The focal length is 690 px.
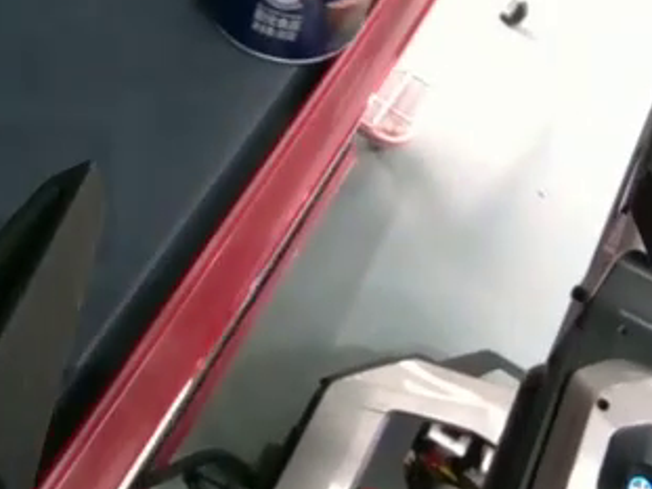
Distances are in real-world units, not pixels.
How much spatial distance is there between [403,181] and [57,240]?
4.090ft

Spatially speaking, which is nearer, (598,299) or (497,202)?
(598,299)

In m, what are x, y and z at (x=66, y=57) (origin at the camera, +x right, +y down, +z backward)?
(-0.088, -0.063, -0.229)

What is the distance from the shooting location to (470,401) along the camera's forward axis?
1.009 meters

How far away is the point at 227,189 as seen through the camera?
0.235m

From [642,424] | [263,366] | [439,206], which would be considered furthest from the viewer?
[439,206]

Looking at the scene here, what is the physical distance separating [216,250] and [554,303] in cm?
123.0

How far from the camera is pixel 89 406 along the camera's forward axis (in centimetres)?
20.5

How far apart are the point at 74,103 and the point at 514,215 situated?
1.253m

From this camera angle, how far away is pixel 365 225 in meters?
1.272

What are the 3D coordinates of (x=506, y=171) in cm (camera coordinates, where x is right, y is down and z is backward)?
(37.0, -15.0, -141.8)

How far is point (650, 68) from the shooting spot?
1.618 metres

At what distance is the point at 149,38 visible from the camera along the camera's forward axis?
0.240 m

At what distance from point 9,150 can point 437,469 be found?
914 millimetres

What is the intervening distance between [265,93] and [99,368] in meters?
0.111

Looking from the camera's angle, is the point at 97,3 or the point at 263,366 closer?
the point at 97,3

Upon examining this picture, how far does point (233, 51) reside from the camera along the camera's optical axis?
24.9 centimetres

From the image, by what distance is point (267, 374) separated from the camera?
1.133 m

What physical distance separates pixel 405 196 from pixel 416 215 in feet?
0.136

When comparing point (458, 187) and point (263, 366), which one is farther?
point (458, 187)

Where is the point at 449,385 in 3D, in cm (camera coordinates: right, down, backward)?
(17.8, 20.4, -100.7)

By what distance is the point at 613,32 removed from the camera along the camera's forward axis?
162.3 centimetres

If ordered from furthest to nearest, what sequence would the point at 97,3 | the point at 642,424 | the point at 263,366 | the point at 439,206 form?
the point at 439,206 > the point at 263,366 > the point at 642,424 > the point at 97,3
